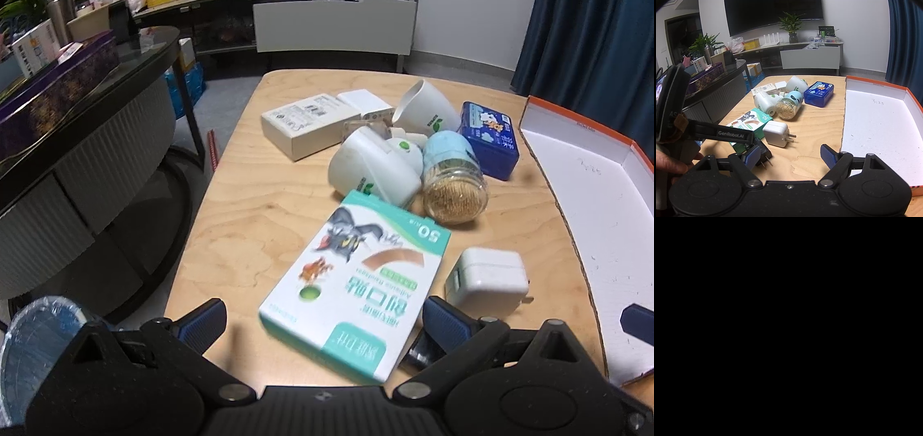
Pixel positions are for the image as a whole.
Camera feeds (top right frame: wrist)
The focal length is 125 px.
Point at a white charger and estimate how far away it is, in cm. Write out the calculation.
Location: (777, 134)
Opposite edges: (767, 122), (786, 144)
Apparent span = √((786 - 767)² + (144 - 122)²) = 29 px
Actual span ≈ 5.2 cm
Distance = focal length × actual span / apparent span = 125 × 5.2 / 29 = 22.4 cm
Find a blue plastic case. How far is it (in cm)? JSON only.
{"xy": [818, 95], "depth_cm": 29.3}
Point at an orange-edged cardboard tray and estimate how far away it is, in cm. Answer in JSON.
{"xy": [877, 120], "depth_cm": 23.9}
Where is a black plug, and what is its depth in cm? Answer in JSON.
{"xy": [763, 156], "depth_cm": 19.6}
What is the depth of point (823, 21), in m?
1.16
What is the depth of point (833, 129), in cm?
24.3
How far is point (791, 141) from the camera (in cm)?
21.6
